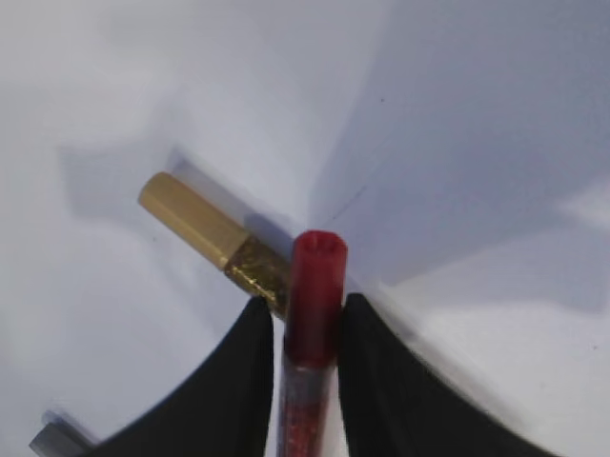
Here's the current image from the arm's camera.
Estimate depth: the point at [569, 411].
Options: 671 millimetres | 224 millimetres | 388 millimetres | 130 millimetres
130 millimetres

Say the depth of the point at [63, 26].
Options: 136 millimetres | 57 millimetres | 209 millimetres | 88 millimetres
136 millimetres

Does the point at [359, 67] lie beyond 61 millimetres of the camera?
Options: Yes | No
Yes

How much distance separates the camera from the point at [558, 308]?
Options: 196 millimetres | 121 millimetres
121 millimetres

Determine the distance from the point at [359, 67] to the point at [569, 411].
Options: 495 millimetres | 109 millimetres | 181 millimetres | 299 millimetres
109 millimetres

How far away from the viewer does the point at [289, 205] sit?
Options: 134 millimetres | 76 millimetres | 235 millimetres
134 millimetres

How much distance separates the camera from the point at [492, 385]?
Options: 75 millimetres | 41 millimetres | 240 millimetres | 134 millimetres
134 millimetres

